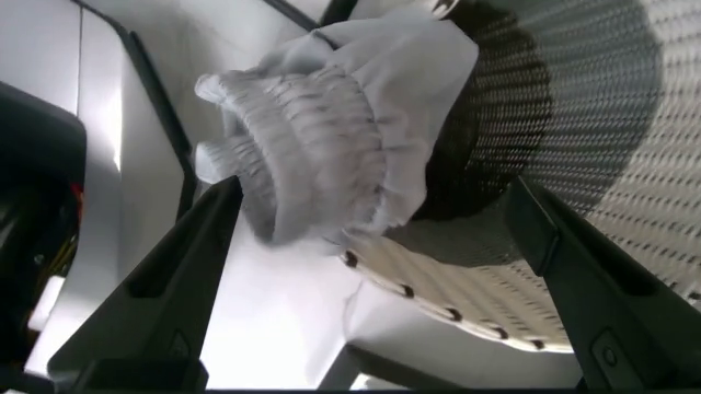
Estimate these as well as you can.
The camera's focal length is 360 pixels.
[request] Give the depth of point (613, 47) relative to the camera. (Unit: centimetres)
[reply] 46.4 centimetres.
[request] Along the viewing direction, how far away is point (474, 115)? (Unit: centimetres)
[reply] 68.0 centimetres.
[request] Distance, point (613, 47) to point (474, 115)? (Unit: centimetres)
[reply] 24.5 centimetres.
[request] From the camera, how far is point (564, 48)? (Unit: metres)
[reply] 0.513 metres.
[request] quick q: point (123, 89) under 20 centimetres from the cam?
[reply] No.
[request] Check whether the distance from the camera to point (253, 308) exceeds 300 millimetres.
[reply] Yes.
